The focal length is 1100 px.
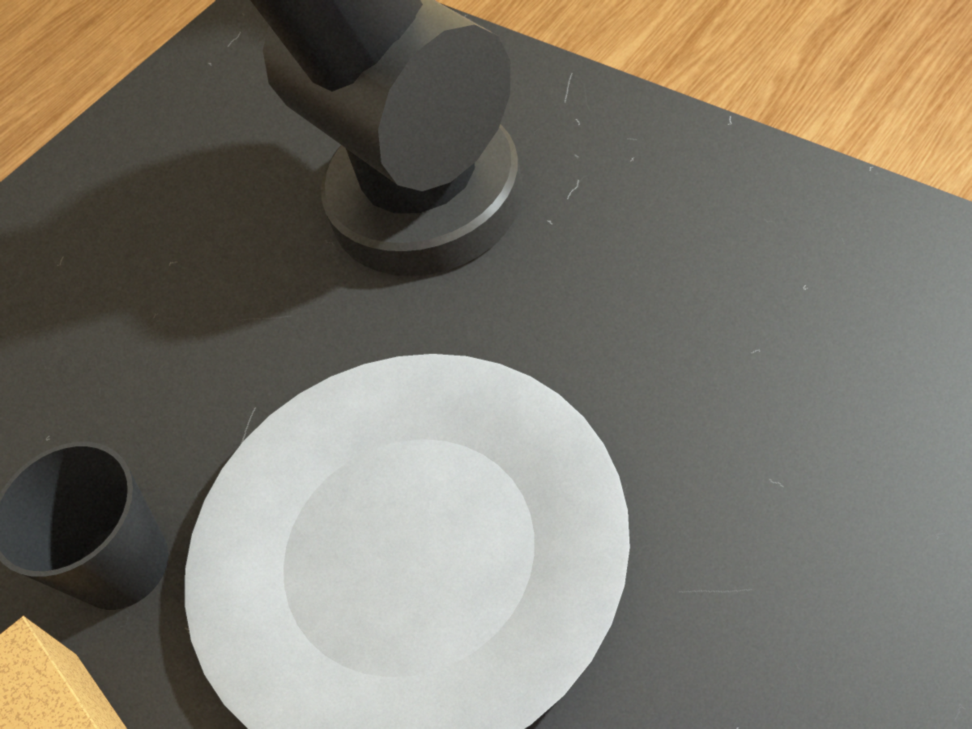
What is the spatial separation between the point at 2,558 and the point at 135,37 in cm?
193.0

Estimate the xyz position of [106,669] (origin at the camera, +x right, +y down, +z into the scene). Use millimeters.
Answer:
(-222, 179, 644)

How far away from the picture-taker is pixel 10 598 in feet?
2.236

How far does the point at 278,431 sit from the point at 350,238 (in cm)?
14.9

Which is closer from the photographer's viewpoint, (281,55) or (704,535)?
(704,535)

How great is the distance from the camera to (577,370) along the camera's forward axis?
706mm

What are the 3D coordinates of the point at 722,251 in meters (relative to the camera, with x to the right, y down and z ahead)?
(0.159, -0.076, 0.741)

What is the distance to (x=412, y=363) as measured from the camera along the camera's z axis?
71.0cm

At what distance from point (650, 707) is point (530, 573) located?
0.100m

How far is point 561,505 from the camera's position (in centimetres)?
64.3

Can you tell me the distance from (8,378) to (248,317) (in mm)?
178

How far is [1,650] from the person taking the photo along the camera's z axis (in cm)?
59.1

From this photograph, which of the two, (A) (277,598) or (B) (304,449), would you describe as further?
(B) (304,449)

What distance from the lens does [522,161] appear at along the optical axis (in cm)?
82.0

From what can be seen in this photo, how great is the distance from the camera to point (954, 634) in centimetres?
57.4

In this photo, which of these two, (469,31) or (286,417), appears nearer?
(469,31)

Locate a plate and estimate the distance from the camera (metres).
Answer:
(408, 552), 0.649 metres

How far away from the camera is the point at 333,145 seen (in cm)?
86.4
